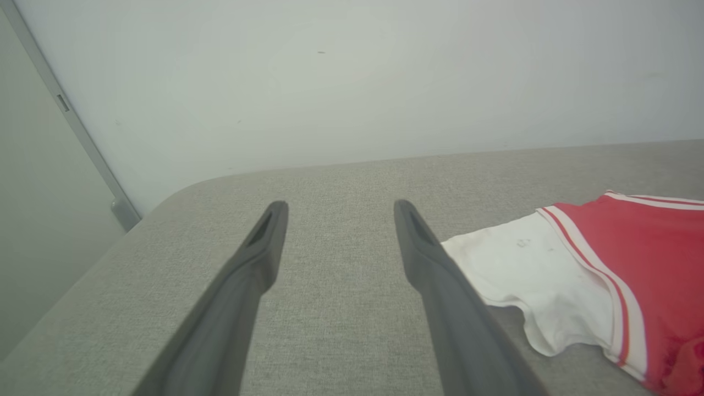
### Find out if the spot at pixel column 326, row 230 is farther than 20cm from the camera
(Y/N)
Y

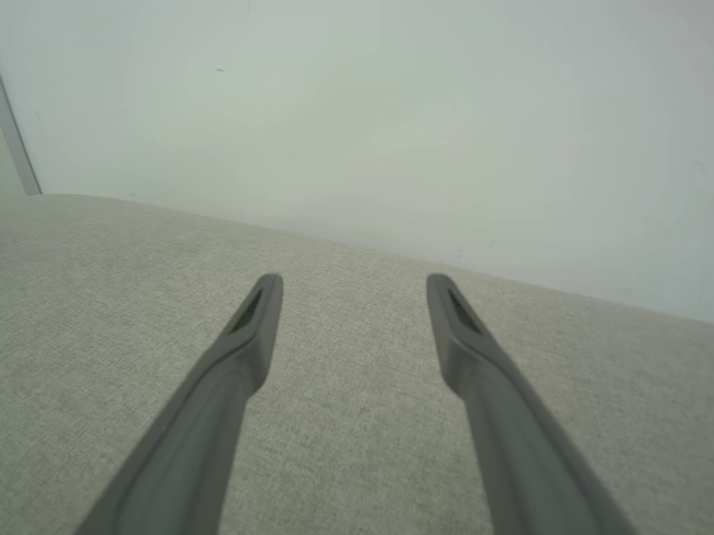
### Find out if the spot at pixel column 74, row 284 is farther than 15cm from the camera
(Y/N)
Y

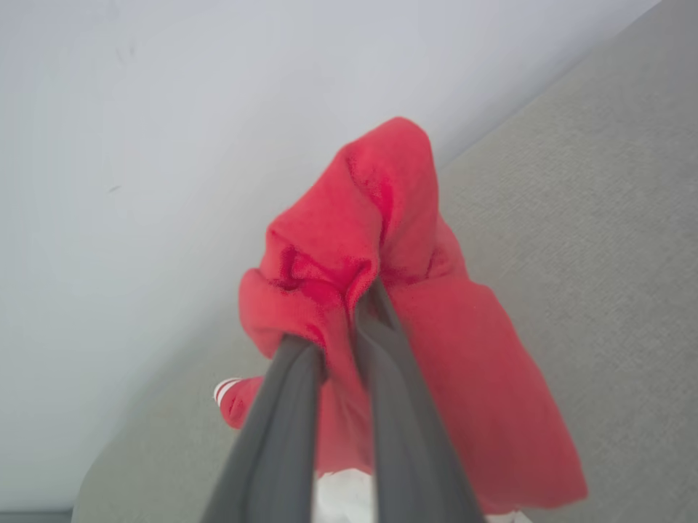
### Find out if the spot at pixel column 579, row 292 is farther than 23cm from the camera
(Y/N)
Y

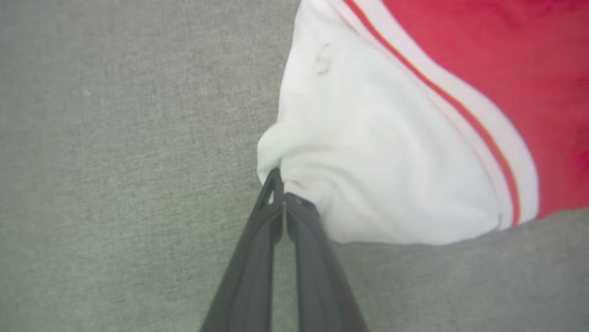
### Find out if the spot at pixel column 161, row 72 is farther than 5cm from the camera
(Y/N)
Y

